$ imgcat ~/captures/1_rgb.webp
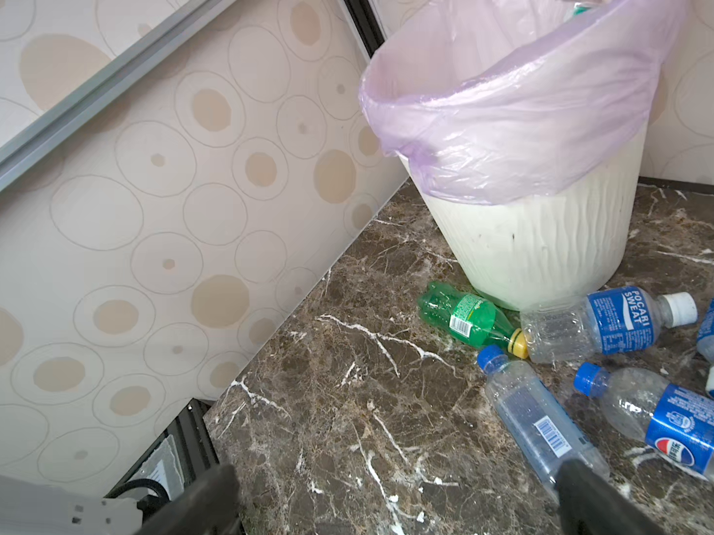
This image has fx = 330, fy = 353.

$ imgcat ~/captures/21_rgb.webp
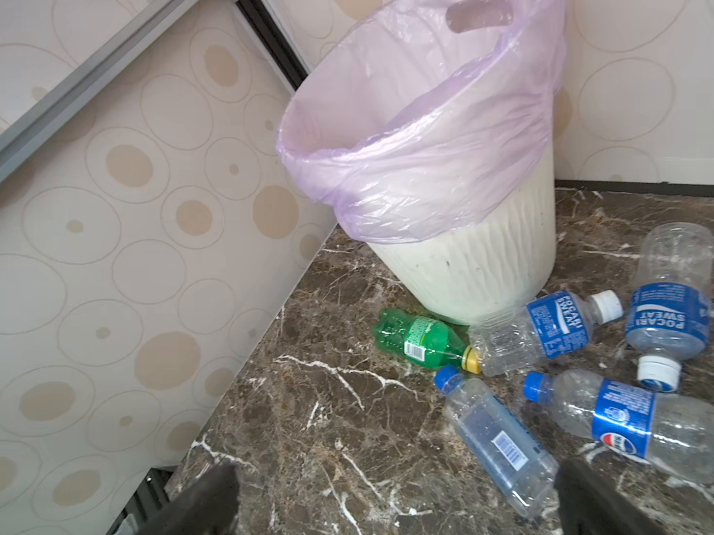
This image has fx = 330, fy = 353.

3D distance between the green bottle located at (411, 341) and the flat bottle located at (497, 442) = 6.0 in.
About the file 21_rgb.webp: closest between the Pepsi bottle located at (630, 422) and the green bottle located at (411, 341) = The Pepsi bottle.
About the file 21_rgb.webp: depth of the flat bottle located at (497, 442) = 12.8 in.
